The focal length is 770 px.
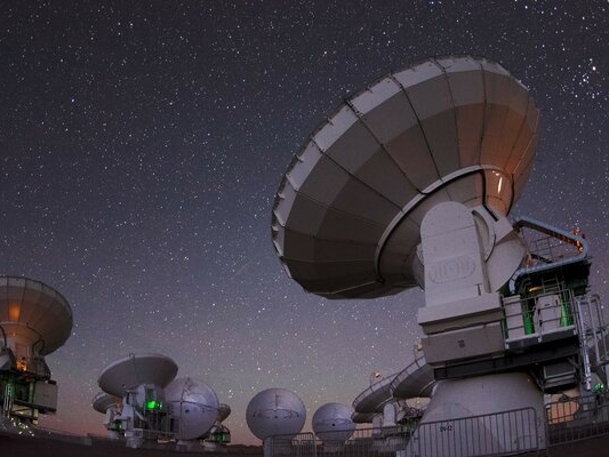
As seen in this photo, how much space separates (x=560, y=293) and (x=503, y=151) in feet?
13.8

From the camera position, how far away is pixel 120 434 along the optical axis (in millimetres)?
34838

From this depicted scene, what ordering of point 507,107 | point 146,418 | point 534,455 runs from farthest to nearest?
point 146,418, point 507,107, point 534,455

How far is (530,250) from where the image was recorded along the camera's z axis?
65.0 ft

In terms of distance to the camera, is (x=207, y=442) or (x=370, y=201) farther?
(x=207, y=442)

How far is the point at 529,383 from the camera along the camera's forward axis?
18.3m

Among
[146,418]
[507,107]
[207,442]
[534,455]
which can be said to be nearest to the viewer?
[534,455]

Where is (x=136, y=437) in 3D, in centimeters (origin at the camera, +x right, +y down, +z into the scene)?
(-717, 891, 3303)

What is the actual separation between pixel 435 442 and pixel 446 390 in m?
1.41

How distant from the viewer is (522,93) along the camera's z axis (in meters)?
20.2

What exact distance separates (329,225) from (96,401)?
41.5m

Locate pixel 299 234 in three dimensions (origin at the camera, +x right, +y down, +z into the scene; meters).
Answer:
(-0.12, 0.17, 20.53)

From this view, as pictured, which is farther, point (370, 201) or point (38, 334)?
point (38, 334)

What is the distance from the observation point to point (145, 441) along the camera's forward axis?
33.2 metres

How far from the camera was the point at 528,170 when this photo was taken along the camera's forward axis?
73.1 feet

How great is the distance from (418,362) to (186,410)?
504 inches

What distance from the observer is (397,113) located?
18705mm

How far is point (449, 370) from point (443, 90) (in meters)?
6.76

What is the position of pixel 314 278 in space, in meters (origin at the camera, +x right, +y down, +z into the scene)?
(0.29, 1.42, 22.06)

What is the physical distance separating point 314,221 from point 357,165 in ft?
6.56

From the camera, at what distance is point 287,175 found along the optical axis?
1994 cm

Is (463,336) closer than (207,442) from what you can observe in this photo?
Yes

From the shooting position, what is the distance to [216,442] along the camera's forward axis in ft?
162
